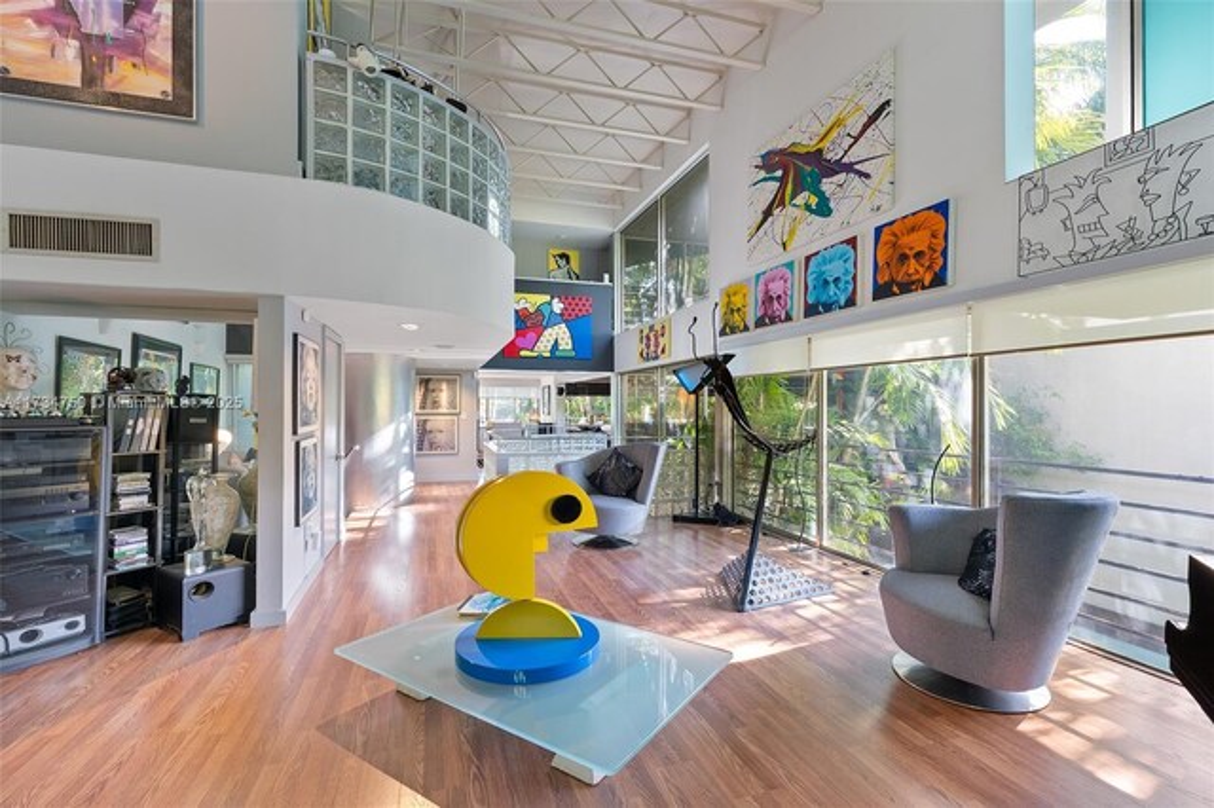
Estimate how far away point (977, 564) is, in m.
2.730
